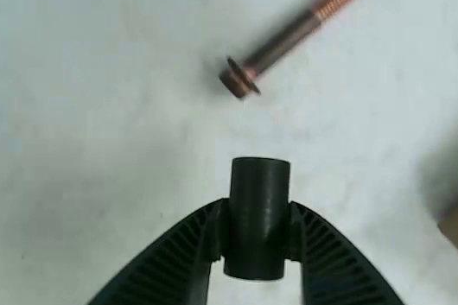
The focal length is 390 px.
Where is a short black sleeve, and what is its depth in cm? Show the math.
Position in the image: (260, 205)
Opposite edges: (253, 279), (261, 157)
Span in pixels = √((261 - 253)² + (279 - 157)²) = 122 px
Real span ≈ 3.8 cm
Distance from the camera = focal length · real span / span in pixels = 390 · 3.8 / 122 = 12.1 cm
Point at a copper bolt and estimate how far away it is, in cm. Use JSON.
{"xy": [299, 30], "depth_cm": 16.0}
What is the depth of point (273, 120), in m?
0.178
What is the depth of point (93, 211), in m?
0.189
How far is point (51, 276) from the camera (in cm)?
19.7
